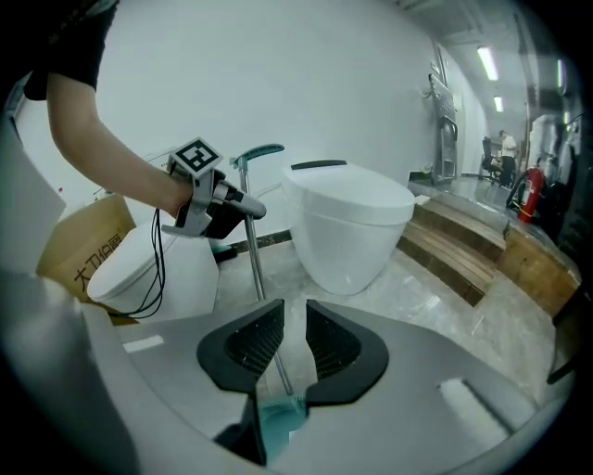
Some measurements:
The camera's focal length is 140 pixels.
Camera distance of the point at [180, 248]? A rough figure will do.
42cm

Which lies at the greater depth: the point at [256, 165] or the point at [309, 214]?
the point at [256, 165]

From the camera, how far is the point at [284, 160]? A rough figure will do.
78cm

